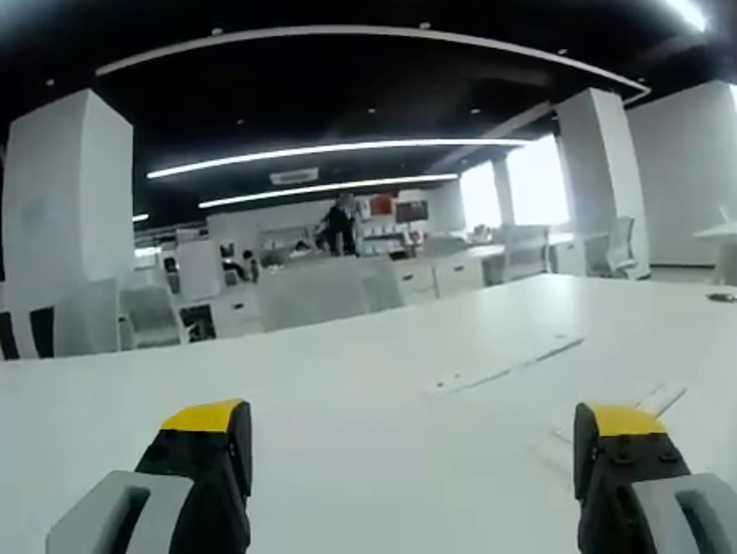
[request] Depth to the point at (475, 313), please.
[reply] about 0.84 meters
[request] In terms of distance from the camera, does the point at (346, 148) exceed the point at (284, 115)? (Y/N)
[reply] Y
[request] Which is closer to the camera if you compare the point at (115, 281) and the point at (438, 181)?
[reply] the point at (115, 281)
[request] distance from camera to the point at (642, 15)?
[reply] about 1.64 meters
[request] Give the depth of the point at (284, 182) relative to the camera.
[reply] about 4.85 meters
